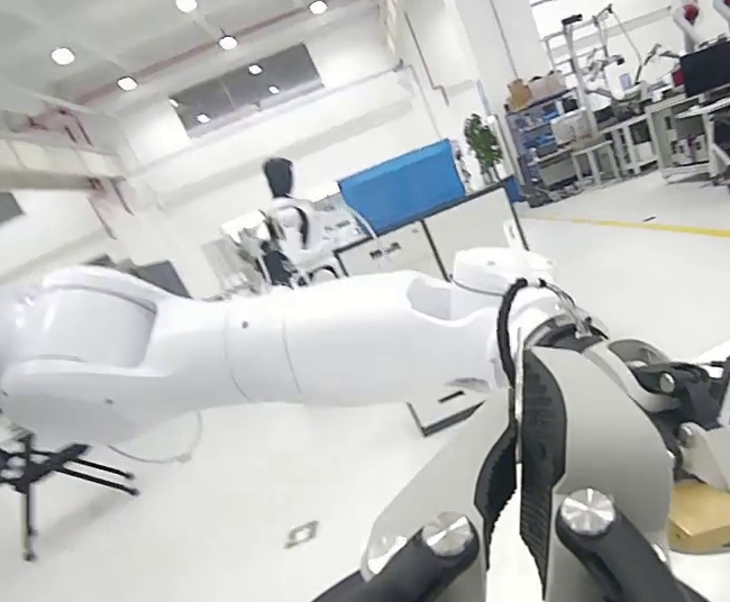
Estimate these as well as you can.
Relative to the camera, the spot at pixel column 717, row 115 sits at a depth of 12ft.
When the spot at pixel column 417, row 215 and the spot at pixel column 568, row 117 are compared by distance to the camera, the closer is the spot at pixel column 417, row 215.
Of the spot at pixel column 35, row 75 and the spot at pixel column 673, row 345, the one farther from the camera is the spot at pixel column 35, row 75.
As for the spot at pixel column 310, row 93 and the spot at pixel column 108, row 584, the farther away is the spot at pixel column 310, row 93.
